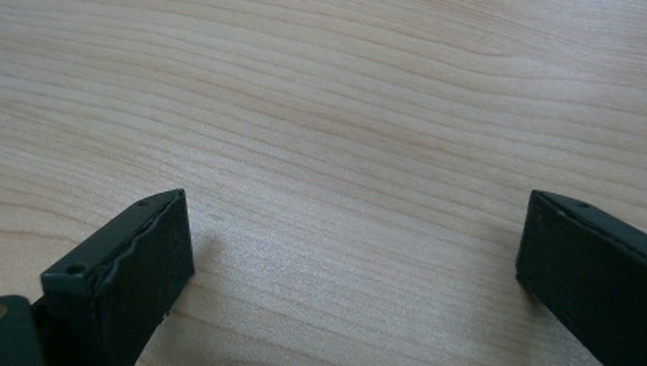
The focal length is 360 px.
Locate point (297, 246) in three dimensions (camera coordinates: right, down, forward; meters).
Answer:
(-0.007, 0.017, 0.099)

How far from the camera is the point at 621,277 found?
6.1 centimetres

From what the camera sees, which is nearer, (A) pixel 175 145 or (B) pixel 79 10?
(A) pixel 175 145

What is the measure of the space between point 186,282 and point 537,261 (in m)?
0.084

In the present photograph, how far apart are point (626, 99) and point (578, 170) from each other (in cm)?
3.8

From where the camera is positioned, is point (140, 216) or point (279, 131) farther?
point (279, 131)

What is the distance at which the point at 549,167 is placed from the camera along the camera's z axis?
0.361ft

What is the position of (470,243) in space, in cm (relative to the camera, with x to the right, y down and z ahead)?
(4.1, 1.7, 9.9)

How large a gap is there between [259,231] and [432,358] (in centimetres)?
5.5

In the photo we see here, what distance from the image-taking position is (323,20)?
141 mm

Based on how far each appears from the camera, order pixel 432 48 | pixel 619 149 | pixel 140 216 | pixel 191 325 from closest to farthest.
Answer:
pixel 140 216, pixel 191 325, pixel 619 149, pixel 432 48

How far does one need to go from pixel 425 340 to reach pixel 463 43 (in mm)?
106

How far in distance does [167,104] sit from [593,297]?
12.7cm

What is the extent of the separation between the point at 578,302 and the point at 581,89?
8.8cm

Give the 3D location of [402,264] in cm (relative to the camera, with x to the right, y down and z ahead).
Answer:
(2.1, 2.2, 9.6)

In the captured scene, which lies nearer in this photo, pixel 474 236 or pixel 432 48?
pixel 474 236

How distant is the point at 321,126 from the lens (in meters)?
0.117

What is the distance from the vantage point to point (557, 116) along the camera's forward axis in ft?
0.390

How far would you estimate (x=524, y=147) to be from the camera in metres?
0.113

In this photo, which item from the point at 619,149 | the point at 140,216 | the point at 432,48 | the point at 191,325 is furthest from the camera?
the point at 432,48

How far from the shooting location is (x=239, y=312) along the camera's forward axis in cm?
9.1

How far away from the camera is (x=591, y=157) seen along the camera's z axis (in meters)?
0.112

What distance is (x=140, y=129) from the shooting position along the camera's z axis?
11.7 cm
